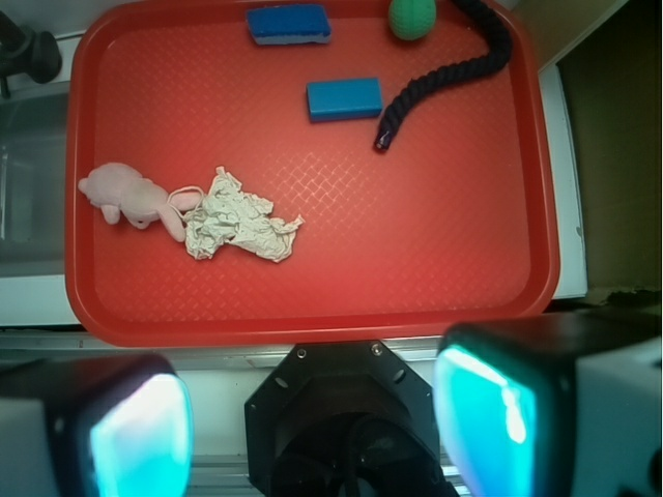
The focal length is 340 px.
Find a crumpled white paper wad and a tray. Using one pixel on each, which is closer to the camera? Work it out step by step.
Crumpled white paper wad: at (241, 221), depth: about 25.3 cm
Tray: at (435, 237), depth: about 28.7 cm
Depths: 25.3 < 28.7
Closer: crumpled white paper wad
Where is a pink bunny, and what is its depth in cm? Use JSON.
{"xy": [126, 195], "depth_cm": 24.6}
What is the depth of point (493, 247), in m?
0.288
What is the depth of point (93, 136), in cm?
28.1
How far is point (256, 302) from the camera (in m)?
0.278
